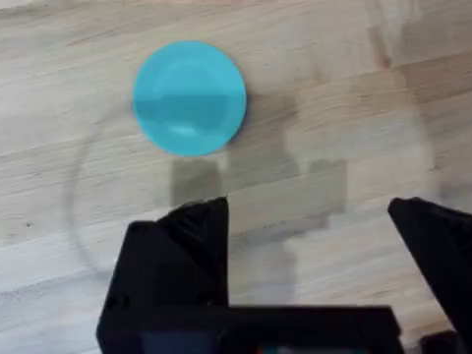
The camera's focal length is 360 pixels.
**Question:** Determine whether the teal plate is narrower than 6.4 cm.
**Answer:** No

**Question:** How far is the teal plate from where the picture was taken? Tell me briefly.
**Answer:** 37.1 cm from the camera.

